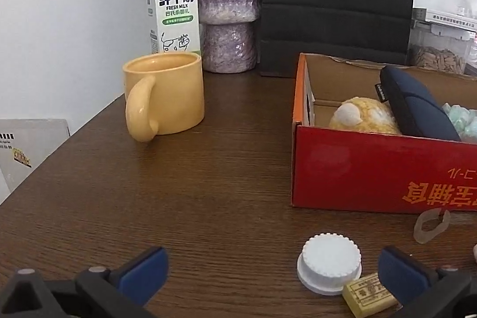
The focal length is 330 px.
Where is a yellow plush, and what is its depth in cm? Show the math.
Pixel: (359, 113)
Edge pixels: (334, 112), (393, 117)
Size in pixels = √((393 - 334)² + (117 - 112)²) = 59 px
Real size ≈ 5.2 cm
Depth = focal length · real size / size in pixels = 330 · 5.2 / 59 = 29.1 cm
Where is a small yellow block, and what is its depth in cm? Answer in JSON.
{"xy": [364, 294], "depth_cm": 17.3}
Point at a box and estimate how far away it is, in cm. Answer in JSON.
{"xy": [340, 169], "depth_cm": 23.1}
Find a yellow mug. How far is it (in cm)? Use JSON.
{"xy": [164, 87], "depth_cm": 33.0}
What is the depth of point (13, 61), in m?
0.695
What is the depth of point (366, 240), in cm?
22.8
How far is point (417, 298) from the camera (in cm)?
7.6
